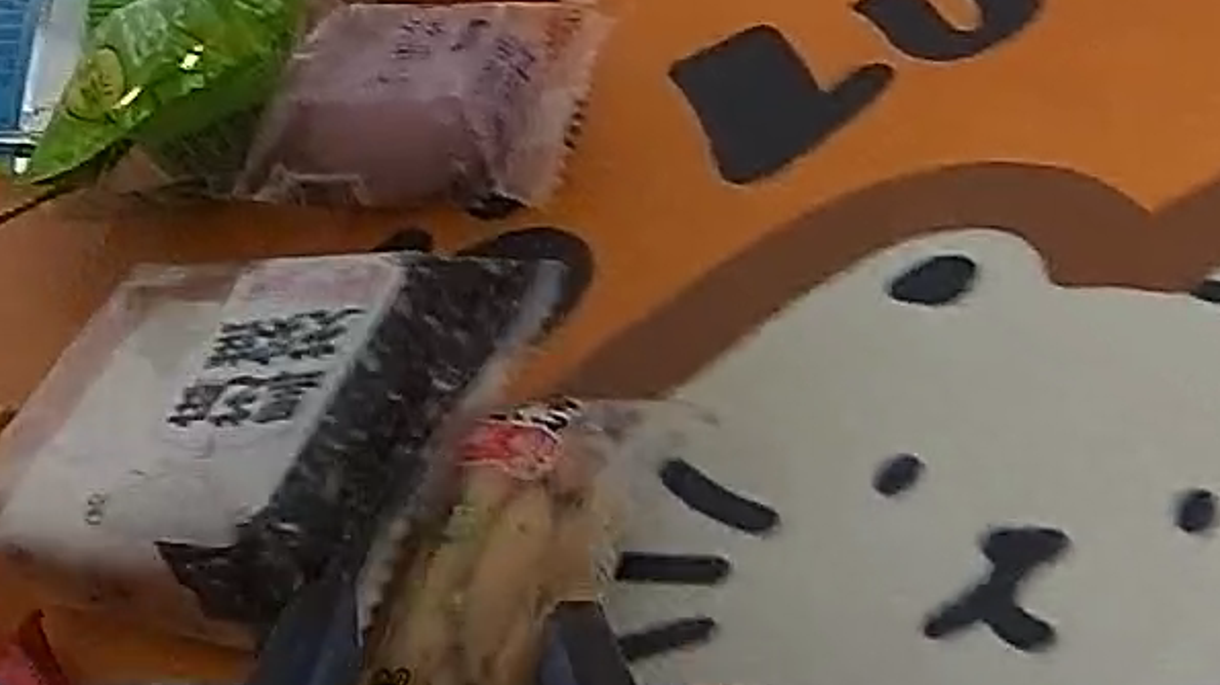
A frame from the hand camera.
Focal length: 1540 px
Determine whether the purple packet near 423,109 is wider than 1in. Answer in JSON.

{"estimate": true}

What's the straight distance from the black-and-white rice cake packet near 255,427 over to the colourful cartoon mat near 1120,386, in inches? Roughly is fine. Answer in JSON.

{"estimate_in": 4}

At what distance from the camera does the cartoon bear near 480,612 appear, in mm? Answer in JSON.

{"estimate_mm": 140}

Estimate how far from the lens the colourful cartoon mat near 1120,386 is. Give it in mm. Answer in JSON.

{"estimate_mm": 177}

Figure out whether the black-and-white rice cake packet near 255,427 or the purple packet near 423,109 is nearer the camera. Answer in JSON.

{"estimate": "black-and-white rice cake packet"}

